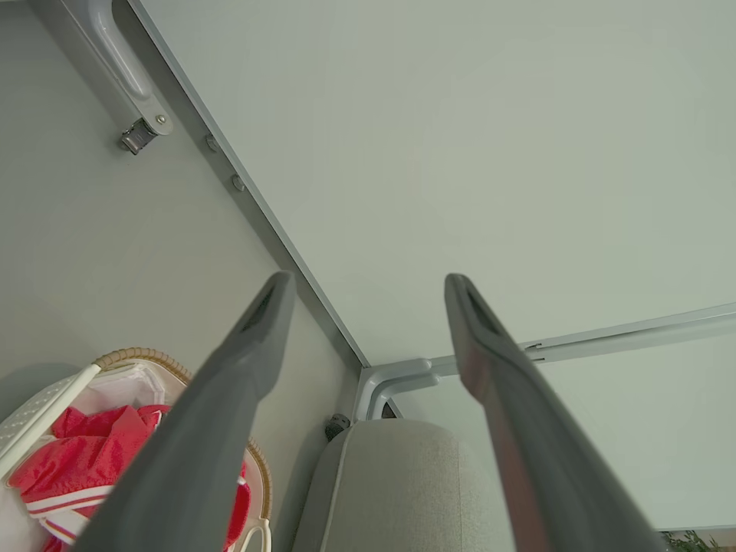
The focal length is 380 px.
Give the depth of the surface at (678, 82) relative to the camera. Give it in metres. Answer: 0.500 metres
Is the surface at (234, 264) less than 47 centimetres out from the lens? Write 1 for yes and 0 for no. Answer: 0
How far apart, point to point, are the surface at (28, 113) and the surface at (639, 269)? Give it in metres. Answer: 0.985 metres
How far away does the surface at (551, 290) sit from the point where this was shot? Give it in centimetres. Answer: 75.5 centimetres
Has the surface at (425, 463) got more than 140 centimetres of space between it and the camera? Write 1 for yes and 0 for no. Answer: 0
